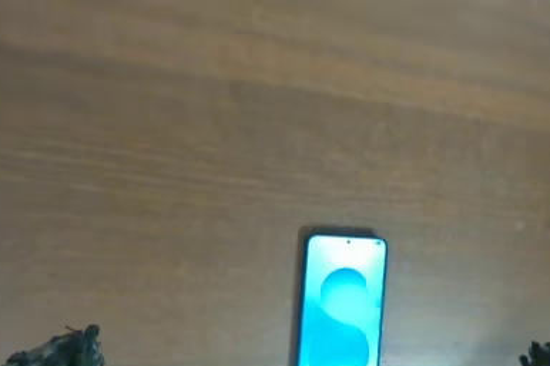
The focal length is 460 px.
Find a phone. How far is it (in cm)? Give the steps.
Position in the image: (338, 362)
Edges: (301, 325), (381, 331)
Size in pixels = sqrt((381 - 301)^2 + (331 - 325)^2) = 80 px
Real size: about 7.2 cm
Distance from the camera = focal length * real size / size in pixels = 460 * 7.2 / 80 = 41.4 cm
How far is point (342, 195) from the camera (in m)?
0.41
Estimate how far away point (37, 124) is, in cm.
33.1
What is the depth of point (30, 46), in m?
0.33
